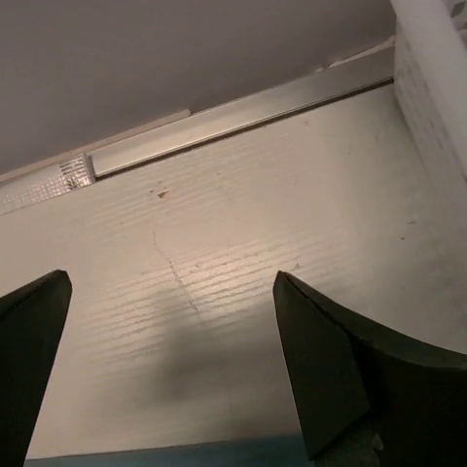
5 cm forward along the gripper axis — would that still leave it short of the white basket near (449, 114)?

no

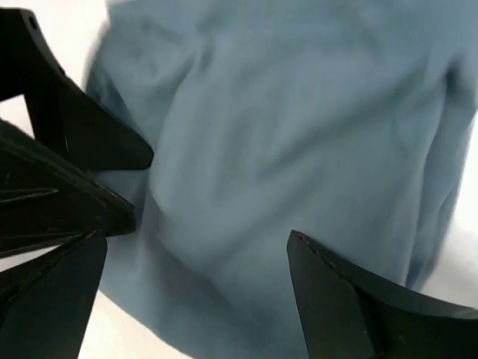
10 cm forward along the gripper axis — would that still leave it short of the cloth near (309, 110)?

no

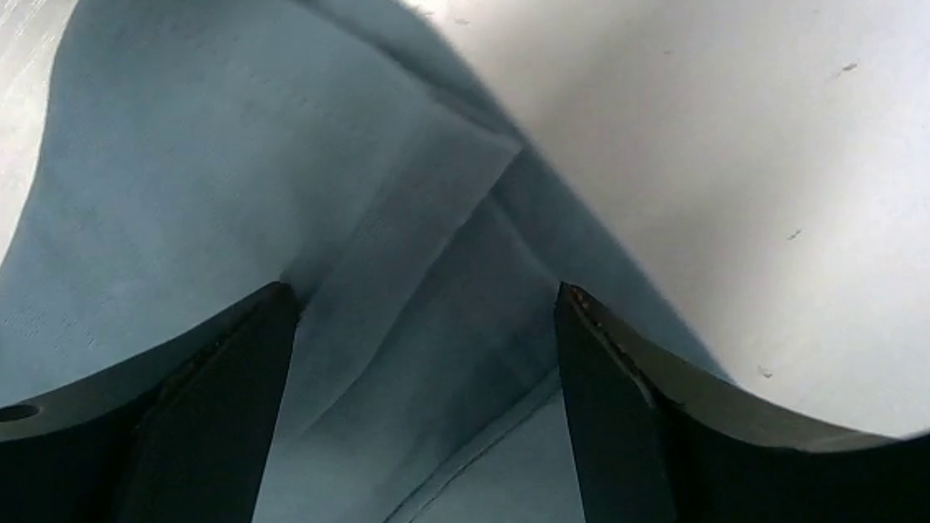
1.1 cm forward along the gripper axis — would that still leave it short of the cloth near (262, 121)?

yes

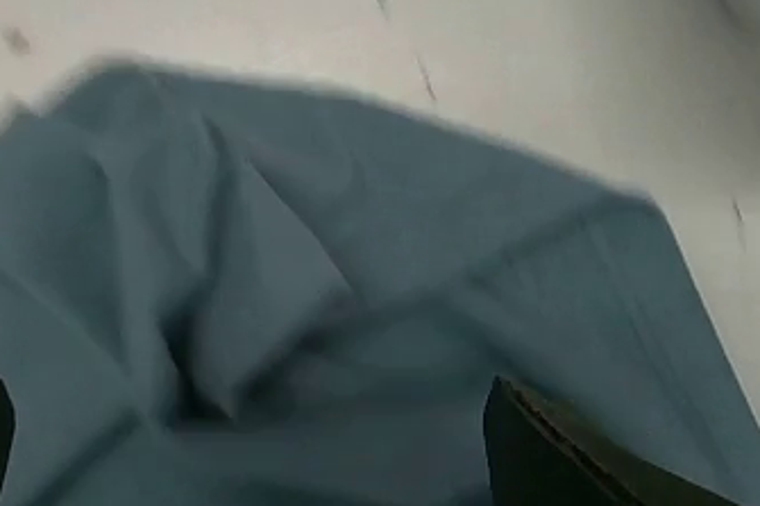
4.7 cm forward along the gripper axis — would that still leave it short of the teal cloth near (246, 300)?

yes

